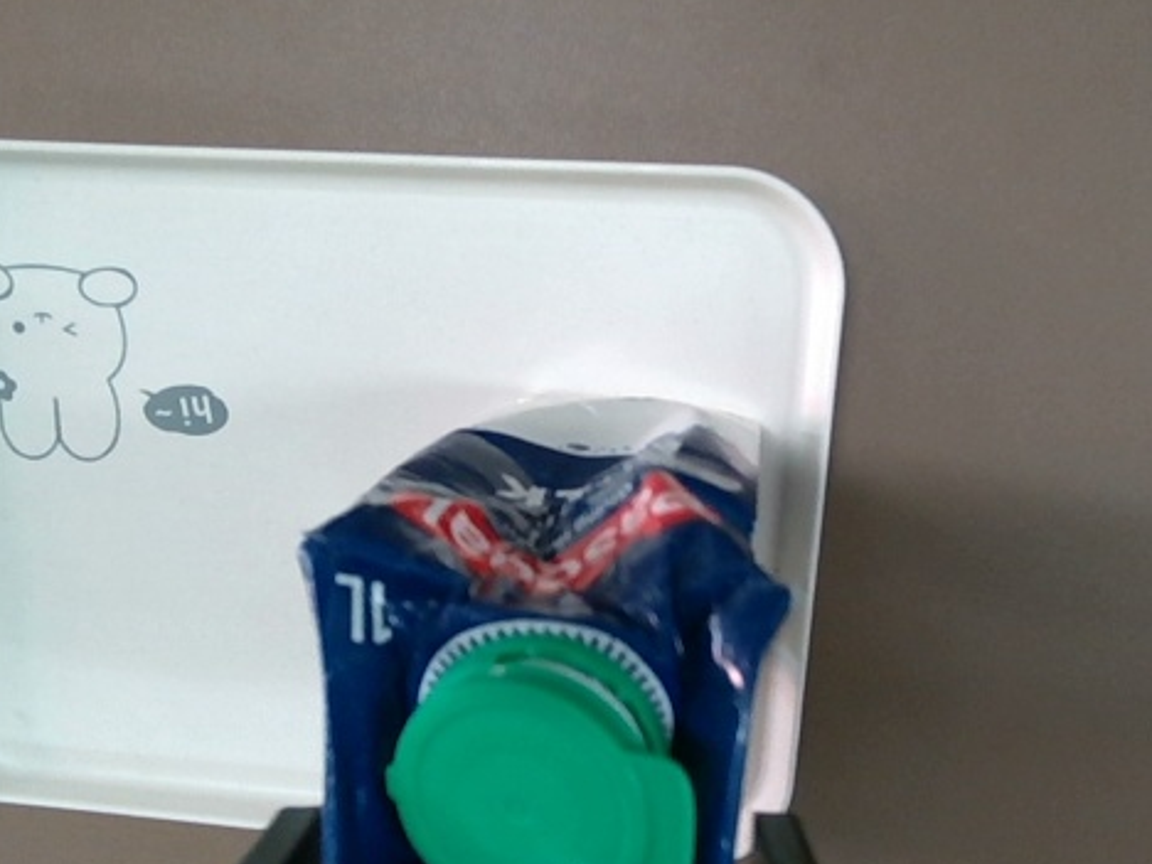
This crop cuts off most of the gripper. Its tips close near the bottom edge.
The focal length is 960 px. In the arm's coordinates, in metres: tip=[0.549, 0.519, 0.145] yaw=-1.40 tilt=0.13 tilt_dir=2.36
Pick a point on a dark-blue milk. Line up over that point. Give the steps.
Dark-blue milk: at (528, 727)
Going straight down, the gripper lands at: (546, 855)
Offset right in the image ≈ 0.005 m
Offset up in the image ≈ 0.043 m
Image right, in the arm's axes = (cos(yaw), sin(yaw)) = (cos(-1.40), sin(-1.40)) = (0.170, -0.985)
Image up, in the arm's axes = (-sin(yaw), cos(yaw)) = (0.985, 0.170)
Move = offset right × image right + offset up × image up = 0.005 × (0.170, -0.985) + 0.043 × (0.985, 0.170) = (0.043, 0.002) m
Target = tip + move = (0.549, 0.519) + (0.043, 0.002) = (0.592, 0.521) m
Distance to move = √(0.043² + 0.002²) = 0.043 m
Lined up already (within 0.02 m)? 0.043 ≥ 0.02, so no
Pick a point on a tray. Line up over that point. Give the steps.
Tray: at (185, 592)
Going straight down, the gripper lands at: (546, 855)
Offset right in the image ≈ -0.148 m
Offset up in the image ≈ 0.002 m
Image right, in the arm's axes = (cos(yaw), sin(yaw)) = (cos(-1.40), sin(-1.40)) = (0.170, -0.985)
Image up, in the arm's axes = (-sin(yaw), cos(yaw)) = (0.985, 0.170)
Move = offset right × image right + offset up × image up = -0.148 × (0.170, -0.985) + 0.002 × (0.985, 0.170) = (-0.023, 0.146) m
Target = tip + move = (0.549, 0.519) + (-0.023, 0.146) = (0.526, 0.665) m
Distance to move = √((-0.023)² + 0.146²) = 0.148 m
Lined up already (within 0.02 m)? 0.148 ≥ 0.02, so no
